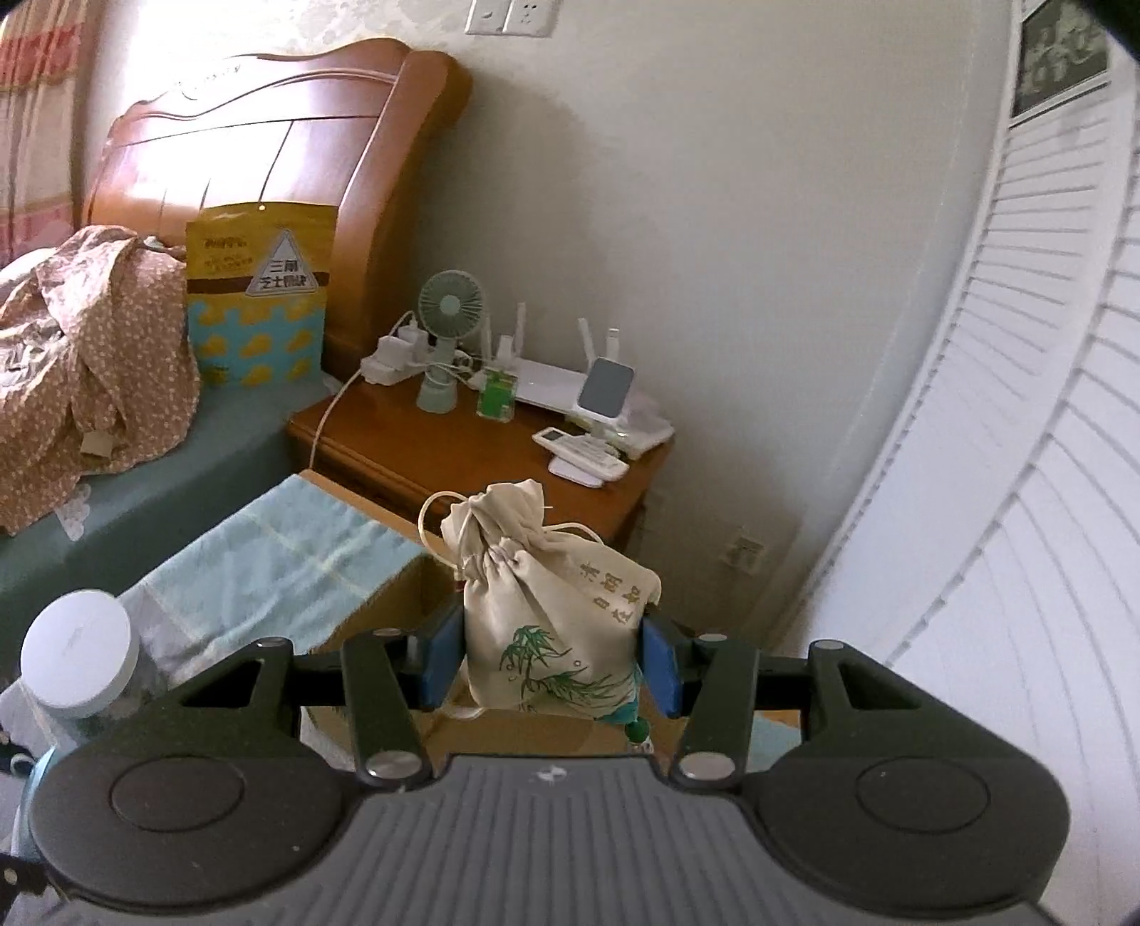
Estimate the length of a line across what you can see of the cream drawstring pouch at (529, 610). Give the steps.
Actual span ≈ 4.1 cm
Edges: (464, 606), (642, 618)
Span in pixels = √((642 − 464)² + (618 − 606)²) = 178 px
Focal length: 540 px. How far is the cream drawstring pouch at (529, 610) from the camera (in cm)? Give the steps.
Depth = focal length × actual span / span in pixels = 540 × 4.1 / 178 = 12.4 cm
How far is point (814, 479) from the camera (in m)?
0.83
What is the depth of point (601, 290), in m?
0.85
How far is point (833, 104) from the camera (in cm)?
55.1
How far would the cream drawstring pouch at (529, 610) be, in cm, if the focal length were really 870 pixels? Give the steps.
Depth = focal length × actual span / span in pixels = 870 × 4.1 / 178 = 20.0 cm
